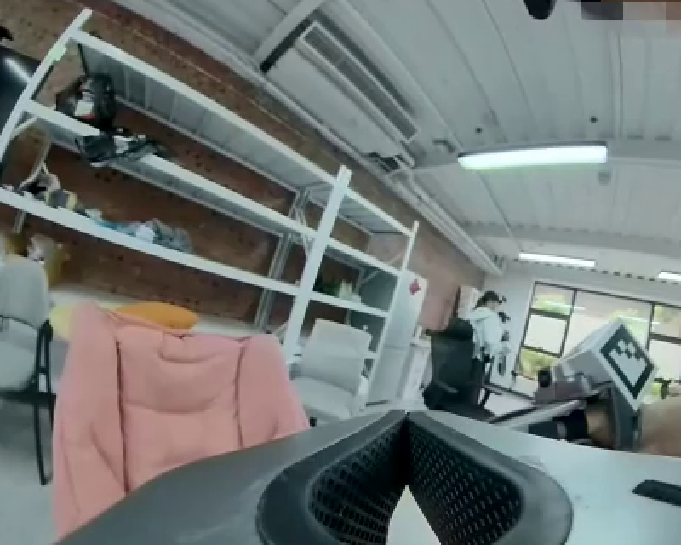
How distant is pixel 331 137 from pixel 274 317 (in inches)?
72.54

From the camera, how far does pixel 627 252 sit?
2.208 metres

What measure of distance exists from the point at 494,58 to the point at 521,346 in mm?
5499

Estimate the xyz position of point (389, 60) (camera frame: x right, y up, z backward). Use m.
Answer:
(0.309, 1.729, -1.747)

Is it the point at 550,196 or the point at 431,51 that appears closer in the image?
the point at 431,51

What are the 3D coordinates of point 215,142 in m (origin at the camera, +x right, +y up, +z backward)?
(-1.011, 1.013, -1.904)

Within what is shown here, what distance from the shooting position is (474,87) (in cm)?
164.3

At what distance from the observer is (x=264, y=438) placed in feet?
2.306

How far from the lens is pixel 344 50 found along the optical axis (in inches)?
62.19

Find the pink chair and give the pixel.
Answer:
[164,389]

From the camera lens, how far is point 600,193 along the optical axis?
1.902 metres

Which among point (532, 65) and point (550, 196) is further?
point (550, 196)

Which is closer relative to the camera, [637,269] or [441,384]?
[441,384]

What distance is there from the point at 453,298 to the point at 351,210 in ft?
10.720

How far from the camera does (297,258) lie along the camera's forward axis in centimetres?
253.6

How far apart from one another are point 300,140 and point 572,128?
8.146ft

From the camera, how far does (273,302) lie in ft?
8.001

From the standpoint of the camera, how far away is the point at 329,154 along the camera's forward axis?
2653mm
